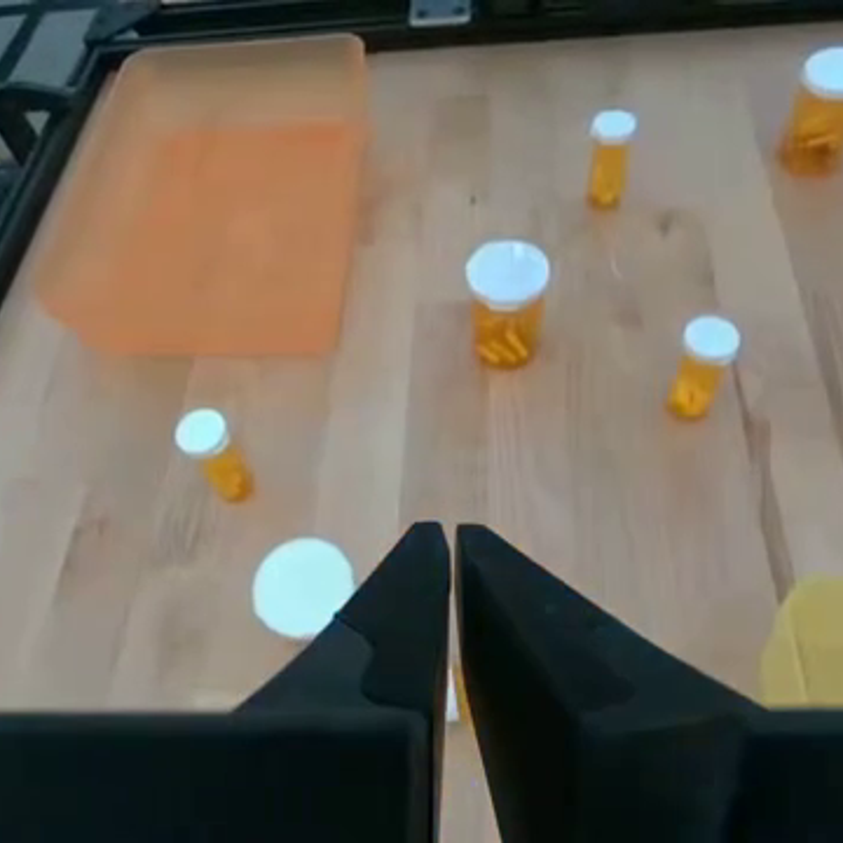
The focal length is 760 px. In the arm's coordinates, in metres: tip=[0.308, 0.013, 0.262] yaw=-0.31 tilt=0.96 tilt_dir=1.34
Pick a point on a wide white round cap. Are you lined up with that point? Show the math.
Wide white round cap: at (307, 581)
Spot straight below the gripper: (479, 826)
Offset right in the image ≈ -0.067 m
Offset up in the image ≈ 0.087 m
Image right, in the arm's axes = (cos(yaw), sin(yaw)) = (cos(-0.31), sin(-0.31)) = (0.952, -0.305)
Image up, in the arm's axes = (-sin(yaw), cos(yaw)) = (0.305, 0.952)
Move = offset right × image right + offset up × image up = -0.067 × (0.952, -0.305) + 0.087 × (0.305, 0.952) = (-0.037, 0.103) m
New position = tip + move = (0.308, 0.013) + (-0.037, 0.103) = (0.271, 0.116) m
Distance to move = √((-0.037)² + 0.103²) = 0.109 m
Lined up (within 0.02 m)? 0.109 ≥ 0.02, so no
